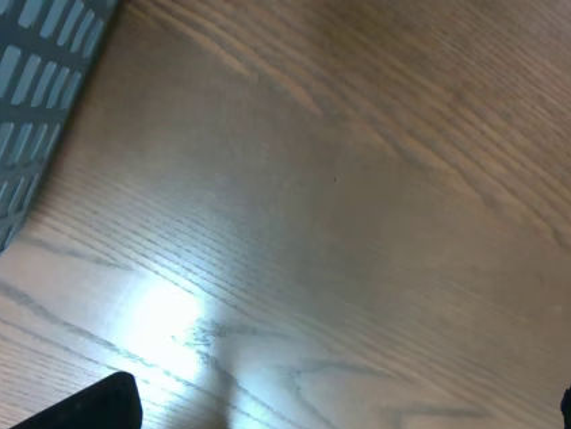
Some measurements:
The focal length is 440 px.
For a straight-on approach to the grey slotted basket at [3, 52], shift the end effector 151 mm to the left and 64 mm up.
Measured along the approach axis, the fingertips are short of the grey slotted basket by 137 mm.
